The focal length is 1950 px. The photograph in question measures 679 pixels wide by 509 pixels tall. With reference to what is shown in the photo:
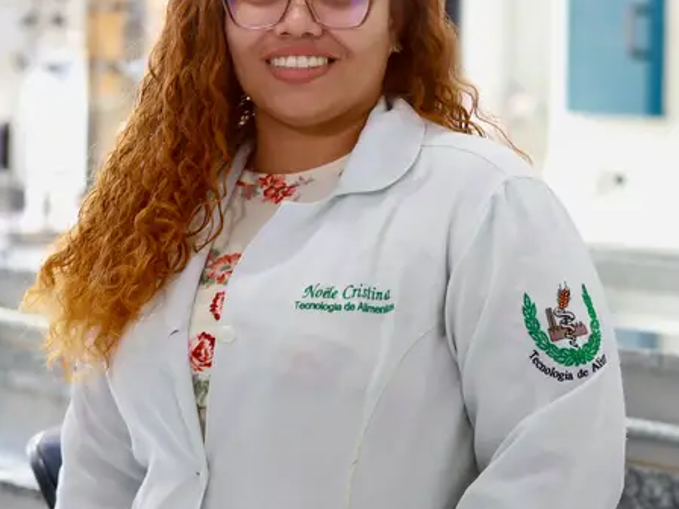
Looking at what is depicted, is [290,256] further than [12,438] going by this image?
No

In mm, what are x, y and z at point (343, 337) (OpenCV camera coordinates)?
(3, 63, 1481)

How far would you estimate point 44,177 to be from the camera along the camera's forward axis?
18.2 ft

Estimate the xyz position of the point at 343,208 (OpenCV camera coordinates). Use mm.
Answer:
(3, -37, 1545)

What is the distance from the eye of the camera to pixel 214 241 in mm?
1618

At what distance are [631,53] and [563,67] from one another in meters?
0.33

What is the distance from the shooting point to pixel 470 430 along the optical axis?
1503 mm

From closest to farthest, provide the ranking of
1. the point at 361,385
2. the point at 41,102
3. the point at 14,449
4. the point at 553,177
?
1. the point at 361,385
2. the point at 14,449
3. the point at 41,102
4. the point at 553,177

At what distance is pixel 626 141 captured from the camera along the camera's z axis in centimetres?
655

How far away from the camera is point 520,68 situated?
7.49m

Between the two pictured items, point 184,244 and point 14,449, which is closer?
point 184,244

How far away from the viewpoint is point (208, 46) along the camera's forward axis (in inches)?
65.0

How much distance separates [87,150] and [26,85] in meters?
0.26

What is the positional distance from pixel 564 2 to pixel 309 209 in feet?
16.9

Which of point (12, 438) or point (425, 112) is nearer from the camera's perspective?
point (425, 112)

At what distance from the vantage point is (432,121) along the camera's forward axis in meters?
1.61

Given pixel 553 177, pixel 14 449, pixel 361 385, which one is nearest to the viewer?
pixel 361 385

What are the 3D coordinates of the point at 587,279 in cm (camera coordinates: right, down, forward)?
(19, 2, 148)

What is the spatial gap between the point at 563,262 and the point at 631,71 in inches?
199

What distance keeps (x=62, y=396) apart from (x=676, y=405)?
1.40m

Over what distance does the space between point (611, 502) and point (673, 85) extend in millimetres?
5061

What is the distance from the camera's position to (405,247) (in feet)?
4.90

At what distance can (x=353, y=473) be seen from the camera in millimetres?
1474
